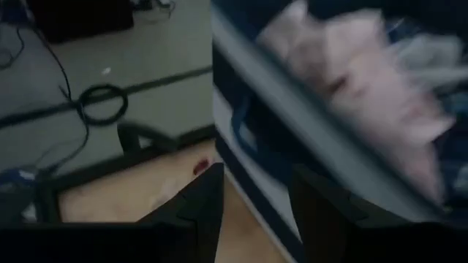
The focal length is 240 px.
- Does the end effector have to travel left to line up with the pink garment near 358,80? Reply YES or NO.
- NO.
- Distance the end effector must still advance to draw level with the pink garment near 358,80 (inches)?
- 3.8 in.
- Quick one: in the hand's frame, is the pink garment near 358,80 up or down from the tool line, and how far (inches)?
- 1.2 in up.
